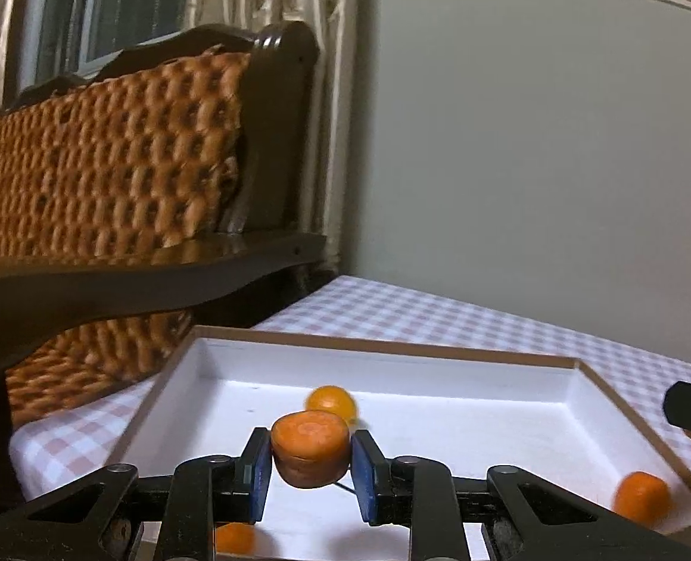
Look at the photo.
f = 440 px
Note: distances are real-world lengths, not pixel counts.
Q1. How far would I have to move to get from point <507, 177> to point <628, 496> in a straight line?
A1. ~19.7 in

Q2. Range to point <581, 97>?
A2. ~21.3 in

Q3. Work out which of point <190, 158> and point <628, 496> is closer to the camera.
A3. Point <628, 496>

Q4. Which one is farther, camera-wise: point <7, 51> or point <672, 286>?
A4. Point <7, 51>

